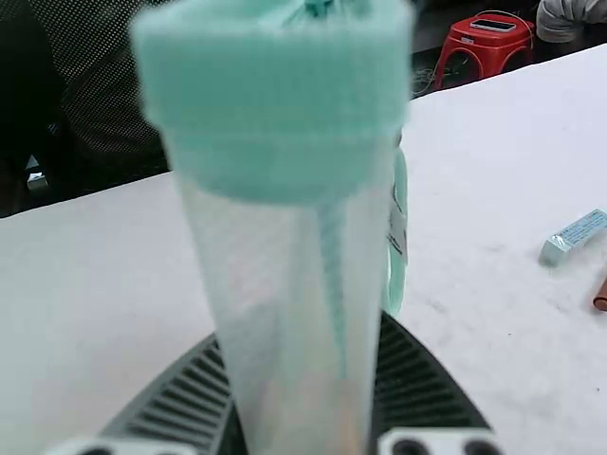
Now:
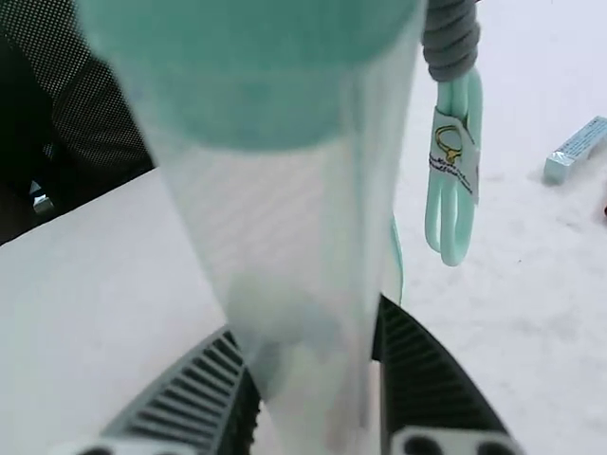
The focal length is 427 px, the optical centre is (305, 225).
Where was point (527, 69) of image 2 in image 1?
[537, 150]
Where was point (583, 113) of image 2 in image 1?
[585, 203]
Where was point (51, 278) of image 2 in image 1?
[38, 263]
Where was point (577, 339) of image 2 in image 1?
[554, 421]
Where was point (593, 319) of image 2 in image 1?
[571, 405]
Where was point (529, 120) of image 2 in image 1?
[533, 200]
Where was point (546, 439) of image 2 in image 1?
out of view
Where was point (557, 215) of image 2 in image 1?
[549, 297]
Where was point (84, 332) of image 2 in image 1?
[65, 326]
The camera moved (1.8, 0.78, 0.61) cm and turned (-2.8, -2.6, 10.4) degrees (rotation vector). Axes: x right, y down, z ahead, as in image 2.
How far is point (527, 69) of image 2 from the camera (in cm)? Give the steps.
In image 1: (537, 150)
Lens distortion: small
With the camera's turn undone = (537, 150) rotated by (2.8, 2.6, -10.4) degrees = (546, 82)
Parallax in x = 546 - 527 = 19 px
Pixels from centre = 546 - 305 = 241 px
Depth = (focal length * move right - pixels from centre * move ahead) / parallax = (427 * 1.8 - 241 * 0.61) / 19 = (768.6 - 147.01) / 19 = 621.59 / 19 = 32.7 cm
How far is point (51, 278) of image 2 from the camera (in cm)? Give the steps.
In image 1: (38, 263)
Lens distortion: small
With the camera's turn undone = (38, 263) rotated by (2.8, 2.6, -10.4) degrees = (74, 286)
Parallax in x = 74 - 51 = 23 px
Pixels from centre = 74 - 305 = -231 px
Depth = (focal length * move right - pixels from centre * move ahead) / parallax = (427 * 1.8 - (-231) * 0.61) / 23 = (768.6 - (-140.91)) / 23 = 909.51 / 23 = 39.5 cm
